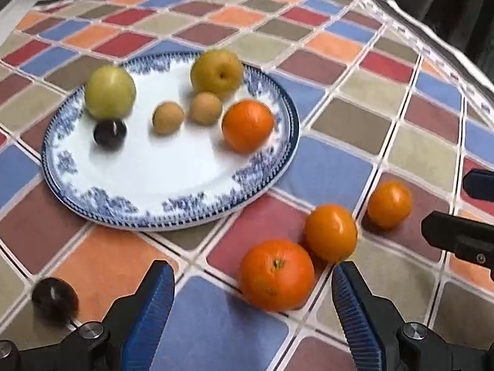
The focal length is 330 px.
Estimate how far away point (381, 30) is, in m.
0.473
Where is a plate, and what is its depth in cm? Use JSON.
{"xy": [159, 183], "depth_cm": 23.1}
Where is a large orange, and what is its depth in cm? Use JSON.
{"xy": [276, 273], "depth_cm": 16.3}
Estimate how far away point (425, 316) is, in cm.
18.0
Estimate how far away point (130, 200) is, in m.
0.213
